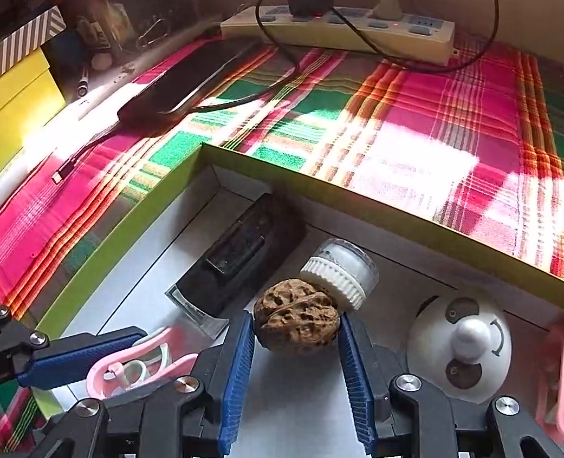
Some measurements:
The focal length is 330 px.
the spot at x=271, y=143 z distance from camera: 21.1 centimetres.
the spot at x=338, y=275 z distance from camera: 12.0 centimetres.
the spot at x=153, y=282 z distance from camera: 16.1 centimetres.
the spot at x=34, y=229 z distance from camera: 21.3 centimetres.
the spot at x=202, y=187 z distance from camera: 17.8 centimetres.
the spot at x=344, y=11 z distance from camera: 30.5 centimetres.
